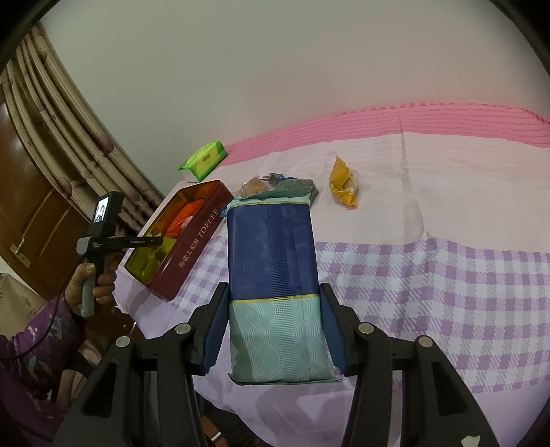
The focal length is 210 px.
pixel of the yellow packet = 344,186
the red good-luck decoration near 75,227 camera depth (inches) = No red good-luck decoration visible.
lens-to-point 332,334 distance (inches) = 3
